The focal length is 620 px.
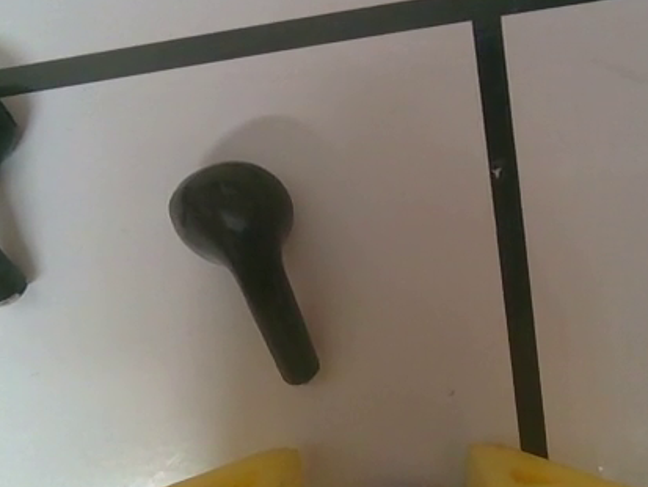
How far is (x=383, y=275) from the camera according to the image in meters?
0.090

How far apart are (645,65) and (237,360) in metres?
0.072

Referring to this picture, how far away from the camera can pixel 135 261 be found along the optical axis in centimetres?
9.5

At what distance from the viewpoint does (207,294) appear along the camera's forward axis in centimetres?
9.4

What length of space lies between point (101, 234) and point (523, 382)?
0.066 meters

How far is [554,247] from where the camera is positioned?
0.281ft

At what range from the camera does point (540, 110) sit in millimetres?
83

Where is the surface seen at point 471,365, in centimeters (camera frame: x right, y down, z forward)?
(2.2, 1.8, 9.0)

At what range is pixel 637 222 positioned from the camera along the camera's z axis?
84 mm

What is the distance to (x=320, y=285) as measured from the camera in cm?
9.1

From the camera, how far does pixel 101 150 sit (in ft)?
0.306

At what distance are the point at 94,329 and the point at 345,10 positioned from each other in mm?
60

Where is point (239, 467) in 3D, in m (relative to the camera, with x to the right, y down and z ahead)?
(-0.011, 0.030, 0.083)

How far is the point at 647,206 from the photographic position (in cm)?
8.3

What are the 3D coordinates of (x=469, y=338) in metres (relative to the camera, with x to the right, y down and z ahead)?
(0.021, 0.014, 0.089)

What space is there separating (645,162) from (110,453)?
0.091 m

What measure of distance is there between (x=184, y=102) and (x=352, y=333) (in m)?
0.041

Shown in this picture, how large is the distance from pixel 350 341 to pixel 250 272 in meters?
0.020
